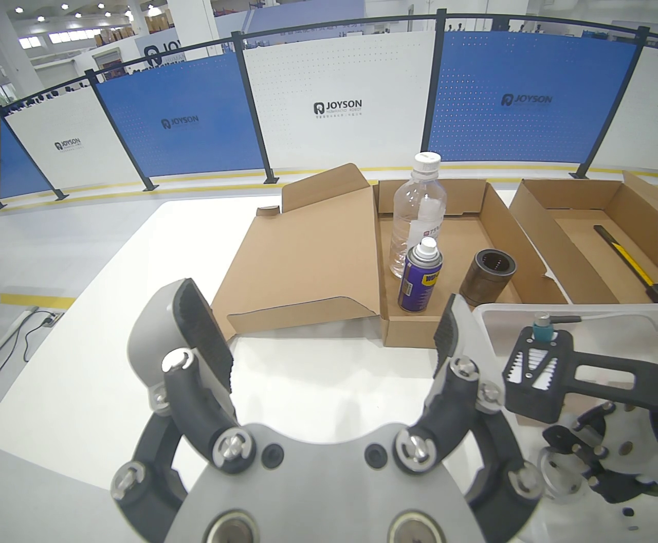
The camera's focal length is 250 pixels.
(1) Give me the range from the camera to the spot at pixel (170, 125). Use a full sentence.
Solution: The range from the camera to the spot at pixel (170, 125) is 230.9 centimetres.
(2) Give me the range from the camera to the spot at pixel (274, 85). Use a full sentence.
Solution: The range from the camera to the spot at pixel (274, 85) is 197.3 centimetres.
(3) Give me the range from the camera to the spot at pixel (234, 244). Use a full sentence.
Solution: The range from the camera to the spot at pixel (234, 244) is 51.2 centimetres.
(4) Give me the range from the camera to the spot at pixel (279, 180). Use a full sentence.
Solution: The range from the camera to the spot at pixel (279, 180) is 251.2 centimetres.
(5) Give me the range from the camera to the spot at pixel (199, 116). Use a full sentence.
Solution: The range from the camera to the spot at pixel (199, 116) is 221.9 centimetres.
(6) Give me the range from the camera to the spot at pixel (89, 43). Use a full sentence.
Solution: The range from the camera to the spot at pixel (89, 43) is 251.8 centimetres.
